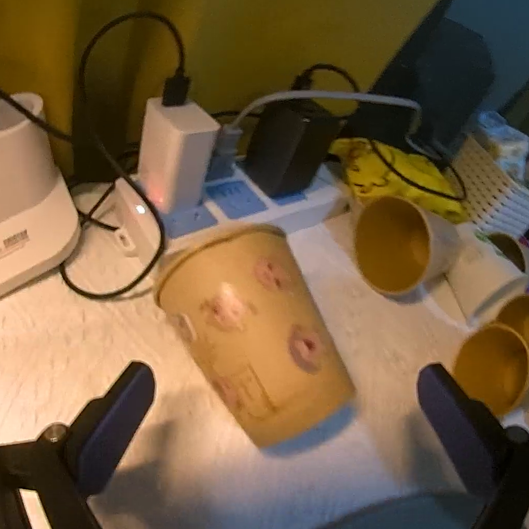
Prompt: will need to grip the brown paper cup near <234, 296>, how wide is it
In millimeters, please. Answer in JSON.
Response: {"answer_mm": 56}

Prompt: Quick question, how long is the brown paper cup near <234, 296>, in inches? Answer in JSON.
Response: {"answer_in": 3.3}

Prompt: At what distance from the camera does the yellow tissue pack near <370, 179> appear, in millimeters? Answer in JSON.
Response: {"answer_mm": 251}

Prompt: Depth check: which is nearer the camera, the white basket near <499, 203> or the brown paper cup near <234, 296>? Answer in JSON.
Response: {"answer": "brown paper cup"}

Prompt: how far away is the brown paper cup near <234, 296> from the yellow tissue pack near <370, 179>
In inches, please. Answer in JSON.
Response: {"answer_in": 7.2}

